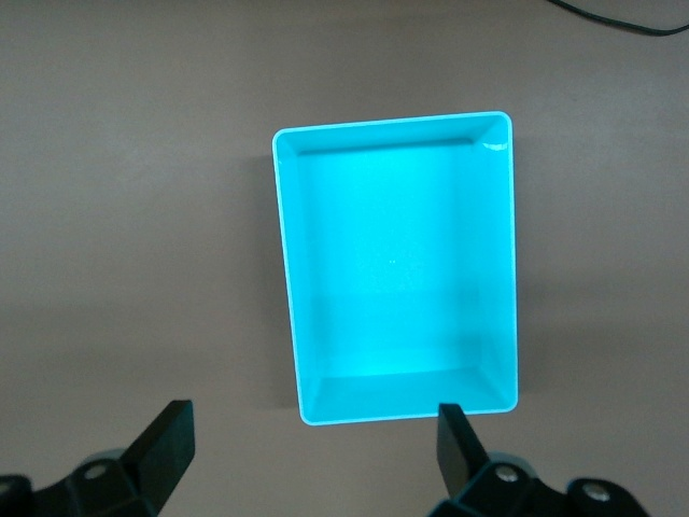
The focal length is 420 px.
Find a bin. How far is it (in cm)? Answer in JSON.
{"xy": [398, 270], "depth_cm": 48.6}
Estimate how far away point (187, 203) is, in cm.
47.7
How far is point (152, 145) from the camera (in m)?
0.468
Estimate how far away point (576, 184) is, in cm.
46.7
